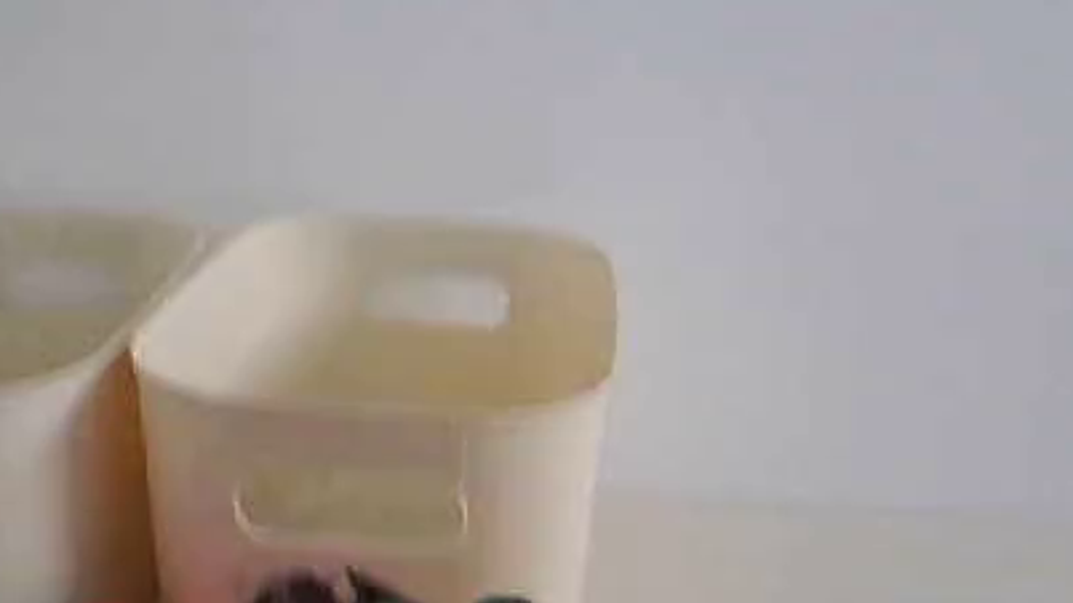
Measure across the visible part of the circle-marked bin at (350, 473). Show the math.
Physical size ≈ 15.7 cm
Edges: (141, 414), (594, 474)
Apparent size = √((594 − 141)² + (474 − 414)²) = 457 px
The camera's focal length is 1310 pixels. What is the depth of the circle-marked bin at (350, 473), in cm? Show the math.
Depth = focal length × physical size ÷ apparent size = 1310 × 15.7 ÷ 457 = 45.0 cm
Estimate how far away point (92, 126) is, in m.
0.648
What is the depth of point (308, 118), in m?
0.642
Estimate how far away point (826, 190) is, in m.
0.644
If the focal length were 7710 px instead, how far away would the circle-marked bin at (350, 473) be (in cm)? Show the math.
Depth = focal length × physical size ÷ apparent size = 7710 × 15.7 ÷ 457 = 264.9 cm
